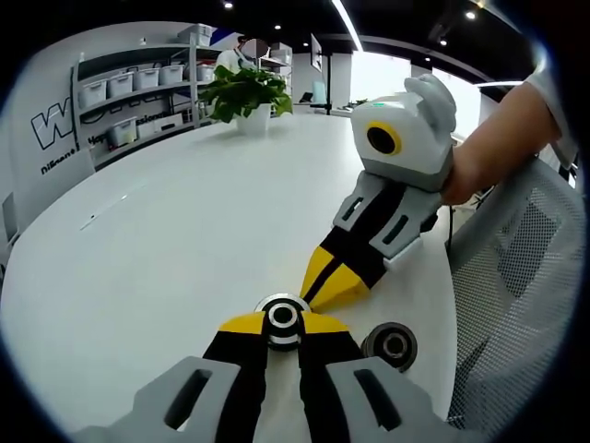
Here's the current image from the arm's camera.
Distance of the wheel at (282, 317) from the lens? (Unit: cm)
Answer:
12.8
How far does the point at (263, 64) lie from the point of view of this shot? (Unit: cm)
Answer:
299.1
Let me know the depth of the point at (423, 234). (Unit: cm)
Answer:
22.6
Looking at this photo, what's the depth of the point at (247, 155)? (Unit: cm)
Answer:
47.2
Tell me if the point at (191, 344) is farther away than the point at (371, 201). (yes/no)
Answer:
No
